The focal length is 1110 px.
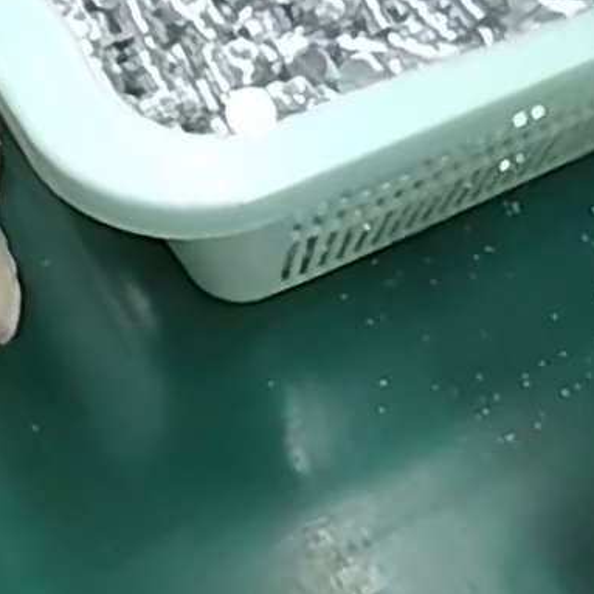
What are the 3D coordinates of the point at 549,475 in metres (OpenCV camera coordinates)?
(0.074, 0.052, 0.320)

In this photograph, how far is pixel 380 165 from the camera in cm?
23.4

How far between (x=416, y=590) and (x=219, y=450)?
0.071 meters

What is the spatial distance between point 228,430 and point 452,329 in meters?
0.076

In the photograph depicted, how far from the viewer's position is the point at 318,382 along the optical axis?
1.098ft

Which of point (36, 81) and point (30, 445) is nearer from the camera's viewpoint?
point (36, 81)

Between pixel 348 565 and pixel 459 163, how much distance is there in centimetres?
11.6

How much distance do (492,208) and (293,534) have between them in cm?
12.7

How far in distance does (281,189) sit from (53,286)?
0.510 feet

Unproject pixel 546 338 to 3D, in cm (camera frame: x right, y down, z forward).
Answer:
(7.8, 1.3, 34.3)

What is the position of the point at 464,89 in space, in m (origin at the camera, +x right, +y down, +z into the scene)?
(0.036, -0.045, 0.238)

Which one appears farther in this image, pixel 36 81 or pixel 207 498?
pixel 207 498

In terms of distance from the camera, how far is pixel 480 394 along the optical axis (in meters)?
0.332

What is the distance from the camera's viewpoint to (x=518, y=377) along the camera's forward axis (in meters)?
0.336

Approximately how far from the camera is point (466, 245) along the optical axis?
357mm

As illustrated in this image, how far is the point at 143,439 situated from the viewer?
1.116 ft

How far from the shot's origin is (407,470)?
1.054 ft

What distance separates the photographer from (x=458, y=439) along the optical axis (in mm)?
325

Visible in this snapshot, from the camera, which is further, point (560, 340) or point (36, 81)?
point (560, 340)

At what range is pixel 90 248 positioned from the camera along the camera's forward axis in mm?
402

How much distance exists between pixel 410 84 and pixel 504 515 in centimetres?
13.6
